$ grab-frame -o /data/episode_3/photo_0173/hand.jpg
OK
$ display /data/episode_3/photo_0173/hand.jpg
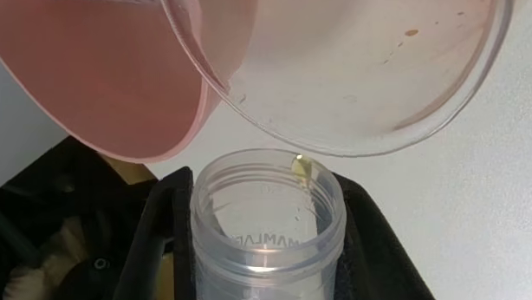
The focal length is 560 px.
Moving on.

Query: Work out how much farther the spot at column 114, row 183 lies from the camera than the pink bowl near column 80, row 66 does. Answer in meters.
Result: 0.929 m
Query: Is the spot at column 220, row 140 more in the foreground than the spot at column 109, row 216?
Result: yes
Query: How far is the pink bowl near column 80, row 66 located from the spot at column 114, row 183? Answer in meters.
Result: 0.967 m
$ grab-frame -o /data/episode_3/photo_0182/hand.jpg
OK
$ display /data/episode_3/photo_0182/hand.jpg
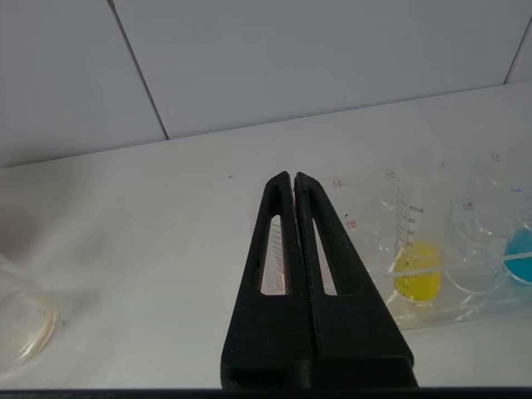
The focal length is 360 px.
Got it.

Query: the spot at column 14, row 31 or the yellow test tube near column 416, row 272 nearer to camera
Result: the yellow test tube near column 416, row 272
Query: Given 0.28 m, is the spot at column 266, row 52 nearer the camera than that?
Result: no
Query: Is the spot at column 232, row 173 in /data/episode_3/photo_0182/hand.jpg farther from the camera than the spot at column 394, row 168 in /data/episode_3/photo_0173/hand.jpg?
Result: yes
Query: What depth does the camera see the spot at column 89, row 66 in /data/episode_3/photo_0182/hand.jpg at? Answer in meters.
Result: 0.355 m
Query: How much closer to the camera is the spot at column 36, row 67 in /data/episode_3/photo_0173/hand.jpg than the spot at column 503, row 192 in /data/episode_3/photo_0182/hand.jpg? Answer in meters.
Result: 0.042 m
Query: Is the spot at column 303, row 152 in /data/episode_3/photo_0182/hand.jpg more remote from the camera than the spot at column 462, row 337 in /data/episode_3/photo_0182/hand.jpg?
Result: yes
